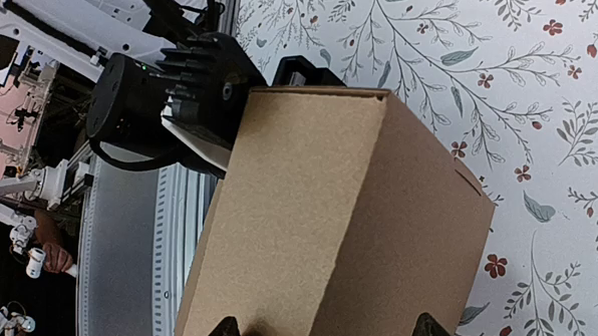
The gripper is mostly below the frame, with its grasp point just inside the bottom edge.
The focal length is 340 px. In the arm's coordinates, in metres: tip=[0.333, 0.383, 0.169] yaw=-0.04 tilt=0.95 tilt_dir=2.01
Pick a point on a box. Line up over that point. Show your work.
Box: at (346, 228)
Where the gripper would land: (356, 325)
Error right in the picture ≈ 0.006 m, ignoring height (the point only appears left of the landing spot because of the viewpoint)
Error up in the picture ≈ 0.032 m
Picture right, in the arm's axes = (cos(yaw), sin(yaw)) = (cos(-0.04), sin(-0.04)) = (0.999, -0.040)
Picture up, in the arm's axes = (-sin(yaw), cos(yaw)) = (0.040, 0.999)
Move = error right × picture right + error up × picture up = 0.006 × (0.999, -0.040) + 0.032 × (0.040, 0.999) = (0.007, 0.032) m
Goal = tip + move = (0.333, 0.383) + (0.007, 0.032) = (0.340, 0.415) m
Length of the move = √(0.007² + 0.032²) = 0.033 m
Already lined up (within 0.02 m)? 0.033 ≥ 0.02, so no
